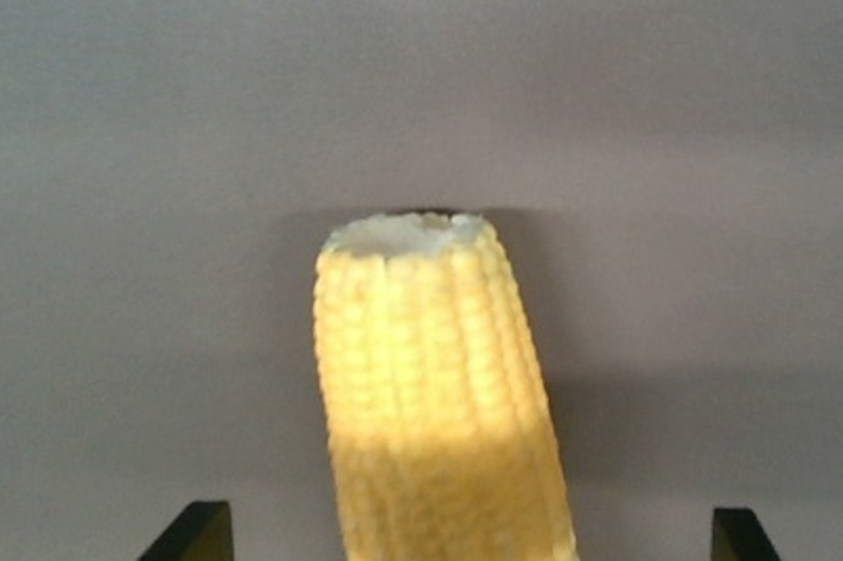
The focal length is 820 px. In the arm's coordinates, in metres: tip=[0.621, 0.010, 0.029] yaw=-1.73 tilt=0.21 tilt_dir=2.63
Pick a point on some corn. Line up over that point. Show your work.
Corn: at (440, 438)
Spot straight below the gripper: (479, 526)
Error right in the picture ≈ -0.006 m
Error up in the picture ≈ 0.024 m
Picture right, in the arm's axes = (cos(yaw), sin(yaw)) = (cos(-1.73), sin(-1.73)) = (-0.159, -0.987)
Picture up, in the arm's axes = (-sin(yaw), cos(yaw)) = (0.987, -0.159)
Move = error right × picture right + error up × picture up = -0.006 × (-0.159, -0.987) + 0.024 × (0.987, -0.159) = (0.025, 0.002) m
Target = tip + move = (0.621, 0.010) + (0.025, 0.002) = (0.646, 0.012) m
Distance to move = √(0.025² + 0.002²) = 0.025 m
Lined up already (within 0.02 m)? 0.025 ≥ 0.02, so no
